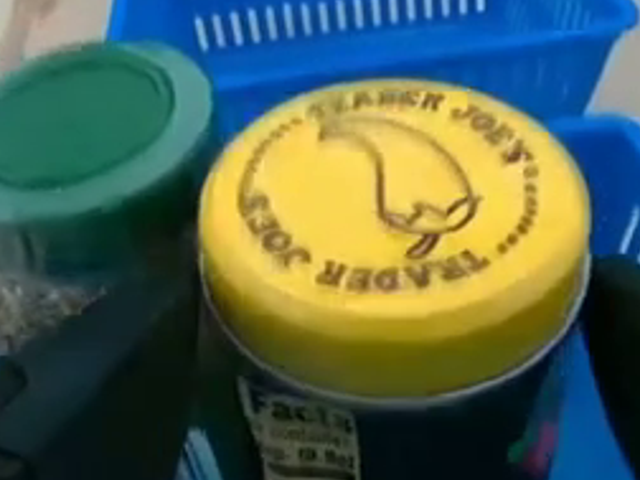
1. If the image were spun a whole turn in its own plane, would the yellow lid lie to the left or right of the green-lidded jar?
right
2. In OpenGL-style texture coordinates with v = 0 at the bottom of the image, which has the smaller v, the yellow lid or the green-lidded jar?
the yellow lid
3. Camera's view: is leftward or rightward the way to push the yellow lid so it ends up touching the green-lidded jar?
leftward
